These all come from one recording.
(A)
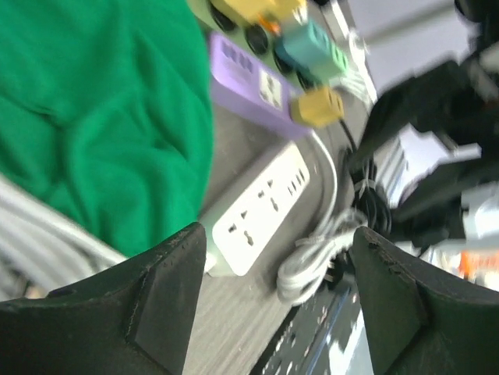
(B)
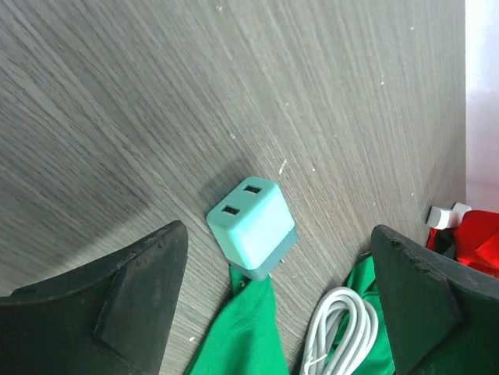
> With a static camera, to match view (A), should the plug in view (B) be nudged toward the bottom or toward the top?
toward the top
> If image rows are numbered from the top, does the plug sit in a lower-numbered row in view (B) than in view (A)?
no
